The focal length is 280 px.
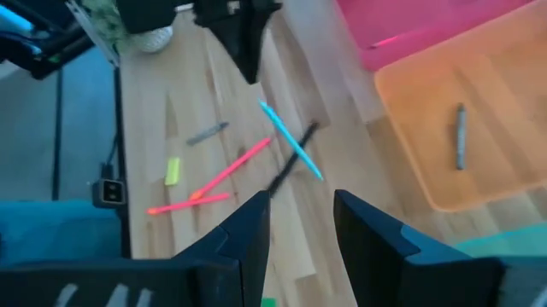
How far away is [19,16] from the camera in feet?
8.447

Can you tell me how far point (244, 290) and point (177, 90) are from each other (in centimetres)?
55.7

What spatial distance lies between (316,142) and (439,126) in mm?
168

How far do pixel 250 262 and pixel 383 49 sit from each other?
432 millimetres

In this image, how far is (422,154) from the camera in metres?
0.365

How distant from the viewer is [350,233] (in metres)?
0.085

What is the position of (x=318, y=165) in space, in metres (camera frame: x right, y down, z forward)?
(0.058, 0.017, 0.412)

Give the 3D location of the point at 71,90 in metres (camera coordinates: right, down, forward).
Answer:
(-1.591, -0.486, 2.092)

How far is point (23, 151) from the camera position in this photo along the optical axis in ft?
6.922

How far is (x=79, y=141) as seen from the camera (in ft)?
6.236

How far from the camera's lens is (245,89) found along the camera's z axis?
1.632ft

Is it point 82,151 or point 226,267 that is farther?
point 82,151

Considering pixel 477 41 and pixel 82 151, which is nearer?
pixel 477 41

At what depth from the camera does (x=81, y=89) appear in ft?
6.742

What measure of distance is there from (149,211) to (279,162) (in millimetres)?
259

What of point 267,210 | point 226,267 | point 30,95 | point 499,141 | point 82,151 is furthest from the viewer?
point 30,95

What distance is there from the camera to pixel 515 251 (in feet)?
1.001

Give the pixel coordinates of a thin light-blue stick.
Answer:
[291,140]
